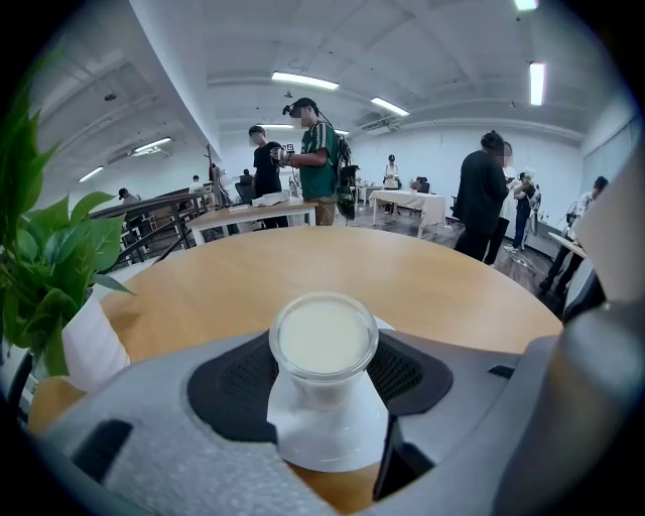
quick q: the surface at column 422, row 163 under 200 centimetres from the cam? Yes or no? no
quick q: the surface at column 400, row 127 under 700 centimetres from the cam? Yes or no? yes
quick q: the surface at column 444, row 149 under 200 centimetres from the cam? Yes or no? no
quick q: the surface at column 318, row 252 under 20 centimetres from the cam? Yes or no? no
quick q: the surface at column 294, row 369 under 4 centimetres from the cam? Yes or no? no
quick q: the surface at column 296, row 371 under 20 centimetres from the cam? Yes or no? yes
